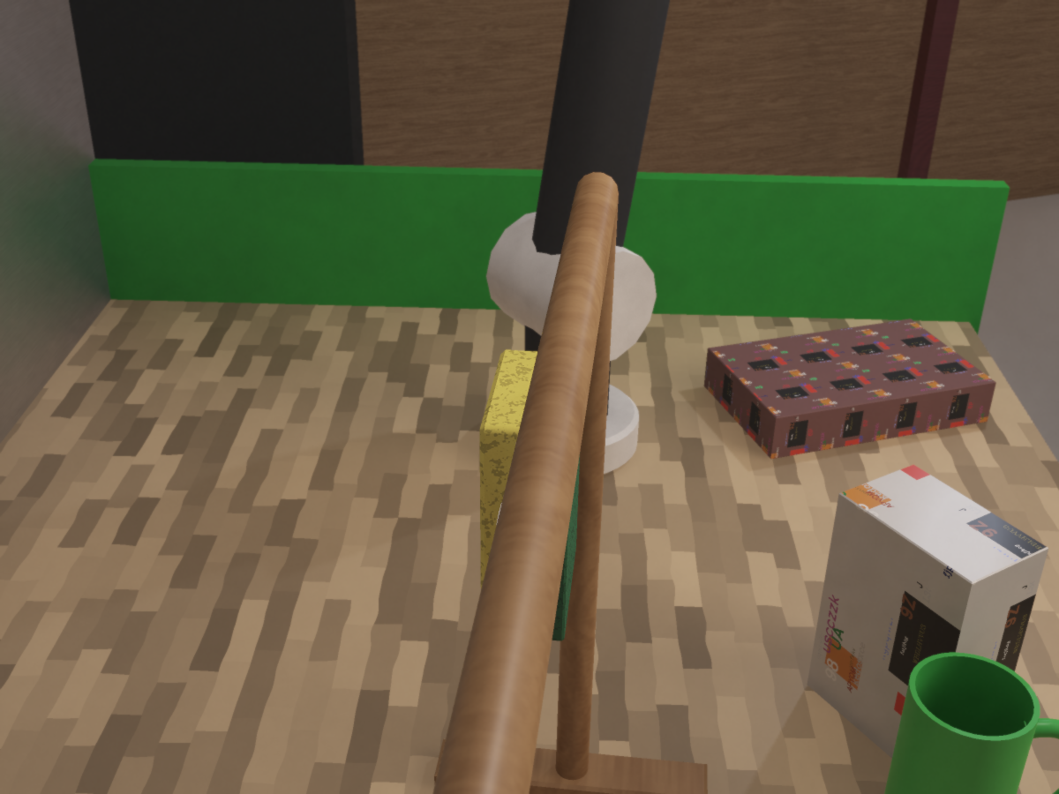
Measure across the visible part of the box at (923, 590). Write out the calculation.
Real span ~ 16.7 cm
Endpoints: (881, 748), (952, 488)
Span in pixels = sqrt((952 - 881)**2 + (748 - 488)**2) = 270 px
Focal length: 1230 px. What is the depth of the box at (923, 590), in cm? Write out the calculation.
Depth = focal length * real span / span in pixels = 1230 * 16.7 / 270 = 76.1 cm
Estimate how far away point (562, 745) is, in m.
0.712
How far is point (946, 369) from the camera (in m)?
1.112
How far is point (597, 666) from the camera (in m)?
0.825
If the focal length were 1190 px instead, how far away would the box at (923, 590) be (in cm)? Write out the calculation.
Depth = focal length * real span / span in pixels = 1190 * 16.7 / 270 = 73.6 cm
